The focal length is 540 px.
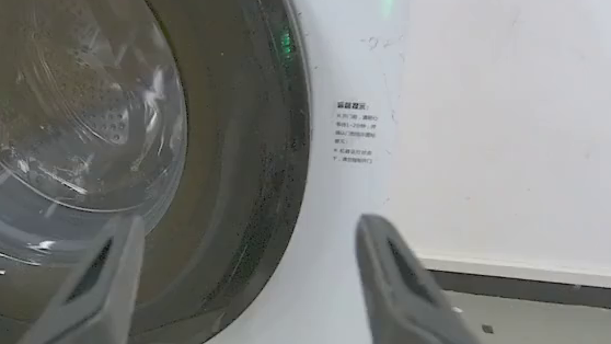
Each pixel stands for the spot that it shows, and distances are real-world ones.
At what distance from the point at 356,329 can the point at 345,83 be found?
21.6 centimetres

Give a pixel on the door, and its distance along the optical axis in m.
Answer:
(241, 138), 0.379 m

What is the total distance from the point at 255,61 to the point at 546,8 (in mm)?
640

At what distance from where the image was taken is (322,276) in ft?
1.492

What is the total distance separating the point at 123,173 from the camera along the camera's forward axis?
19.49 inches

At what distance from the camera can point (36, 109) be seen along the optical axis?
485 millimetres

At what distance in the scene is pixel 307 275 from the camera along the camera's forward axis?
0.456 metres

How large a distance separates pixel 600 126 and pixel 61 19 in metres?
0.801

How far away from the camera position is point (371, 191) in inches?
16.48

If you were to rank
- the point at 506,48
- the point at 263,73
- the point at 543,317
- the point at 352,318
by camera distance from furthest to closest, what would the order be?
the point at 543,317 → the point at 506,48 → the point at 352,318 → the point at 263,73

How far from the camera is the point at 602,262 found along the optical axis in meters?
0.969

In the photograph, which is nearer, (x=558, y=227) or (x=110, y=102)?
(x=110, y=102)

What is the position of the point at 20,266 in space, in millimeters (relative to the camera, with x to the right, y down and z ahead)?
(-274, 91, 484)

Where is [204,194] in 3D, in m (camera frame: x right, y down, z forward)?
(-0.078, 0.018, 0.408)

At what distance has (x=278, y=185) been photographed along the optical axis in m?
0.379

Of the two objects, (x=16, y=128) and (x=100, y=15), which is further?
(x=16, y=128)

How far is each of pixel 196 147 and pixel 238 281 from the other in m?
0.109

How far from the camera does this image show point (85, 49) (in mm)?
455
